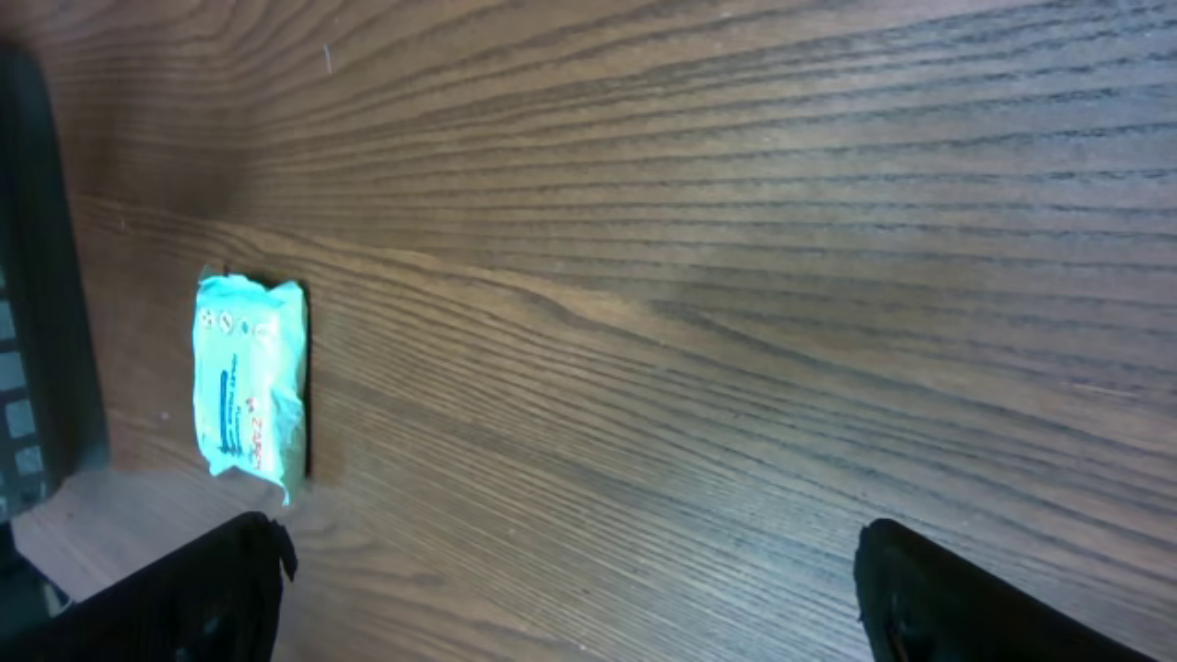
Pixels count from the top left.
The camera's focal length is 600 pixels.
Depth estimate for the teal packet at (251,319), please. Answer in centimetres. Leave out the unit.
31

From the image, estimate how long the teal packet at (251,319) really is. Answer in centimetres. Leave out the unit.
11

